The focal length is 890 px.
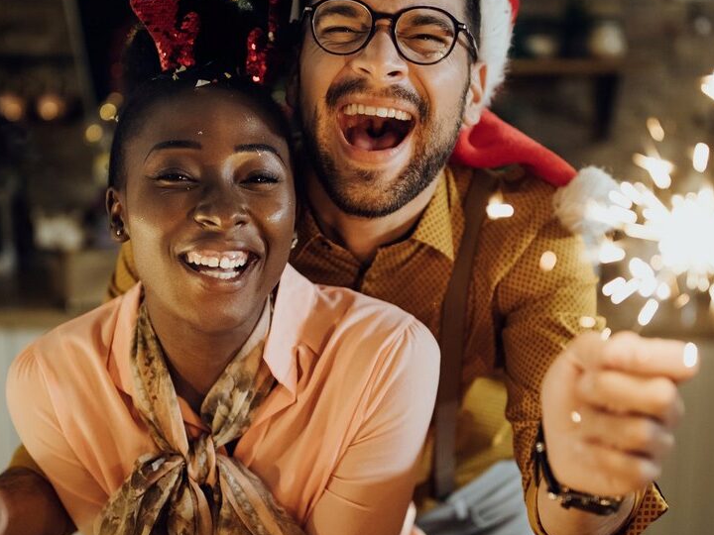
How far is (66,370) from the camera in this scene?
994 mm

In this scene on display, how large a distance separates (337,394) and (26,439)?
366 mm

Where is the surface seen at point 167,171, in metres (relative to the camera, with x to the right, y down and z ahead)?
(-0.20, -0.10, 0.92)

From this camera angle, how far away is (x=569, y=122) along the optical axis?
9.40ft

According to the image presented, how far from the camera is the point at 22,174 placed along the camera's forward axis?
9.53ft

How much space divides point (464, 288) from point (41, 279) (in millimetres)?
1832

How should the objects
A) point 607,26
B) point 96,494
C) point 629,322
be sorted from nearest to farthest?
1. point 96,494
2. point 629,322
3. point 607,26

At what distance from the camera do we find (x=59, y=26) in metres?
2.84

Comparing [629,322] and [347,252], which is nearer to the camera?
[347,252]

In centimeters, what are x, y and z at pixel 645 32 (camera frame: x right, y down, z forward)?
(90, -73, 281)

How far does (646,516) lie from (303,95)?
0.63 meters

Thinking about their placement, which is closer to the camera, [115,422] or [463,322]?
[115,422]

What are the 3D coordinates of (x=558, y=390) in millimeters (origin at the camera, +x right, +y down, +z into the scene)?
(182, 112, 797)

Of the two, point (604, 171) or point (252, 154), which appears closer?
point (252, 154)

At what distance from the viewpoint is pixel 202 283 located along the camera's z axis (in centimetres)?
91

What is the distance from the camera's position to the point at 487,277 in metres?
1.23

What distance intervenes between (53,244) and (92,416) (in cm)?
176

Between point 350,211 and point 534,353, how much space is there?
12.2 inches

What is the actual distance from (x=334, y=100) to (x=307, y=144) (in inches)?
2.8

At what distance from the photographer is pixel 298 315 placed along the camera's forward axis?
3.33 feet

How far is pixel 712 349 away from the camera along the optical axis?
2.24 meters

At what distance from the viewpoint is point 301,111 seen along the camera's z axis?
109 centimetres

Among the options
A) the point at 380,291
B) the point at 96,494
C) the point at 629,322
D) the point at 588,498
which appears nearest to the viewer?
the point at 588,498
